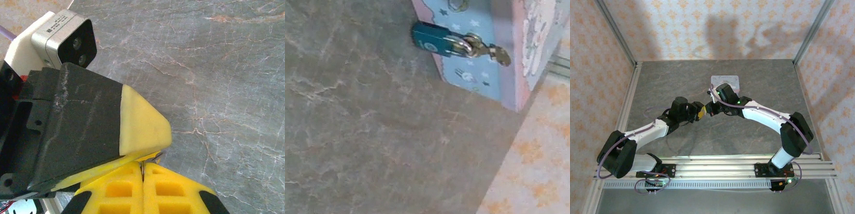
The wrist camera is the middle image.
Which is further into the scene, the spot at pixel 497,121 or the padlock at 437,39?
spot at pixel 497,121
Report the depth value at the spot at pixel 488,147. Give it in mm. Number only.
601
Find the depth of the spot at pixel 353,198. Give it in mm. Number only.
286
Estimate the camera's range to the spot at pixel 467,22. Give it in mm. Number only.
248
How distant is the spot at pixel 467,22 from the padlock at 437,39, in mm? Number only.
27
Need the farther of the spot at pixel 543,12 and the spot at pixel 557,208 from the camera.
spot at pixel 557,208
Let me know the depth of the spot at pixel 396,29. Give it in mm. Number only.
257
